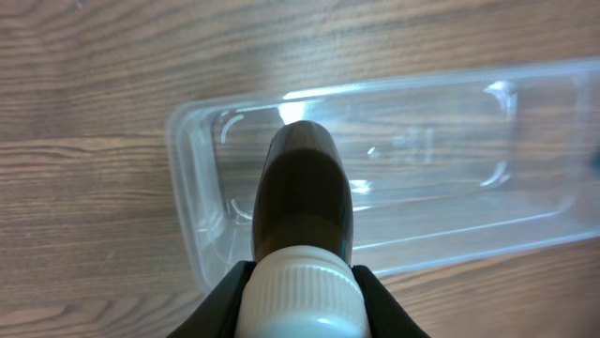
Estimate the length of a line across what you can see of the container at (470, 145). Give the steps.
Physical size ≈ 20.3 cm
Edge pixels: (381, 81), (402, 270)
Apparent size = √((402 − 381)² + (270 − 81)²) = 190 px
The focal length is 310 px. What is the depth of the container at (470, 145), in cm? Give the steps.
Depth = focal length × physical size / apparent size = 310 × 20.3 / 190 = 33.1 cm
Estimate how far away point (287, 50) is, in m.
0.27
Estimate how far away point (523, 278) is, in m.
0.36
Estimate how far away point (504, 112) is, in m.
0.31
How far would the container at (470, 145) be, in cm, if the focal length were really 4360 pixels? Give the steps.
Depth = focal length × physical size / apparent size = 4360 × 20.3 / 190 = 465.8 cm
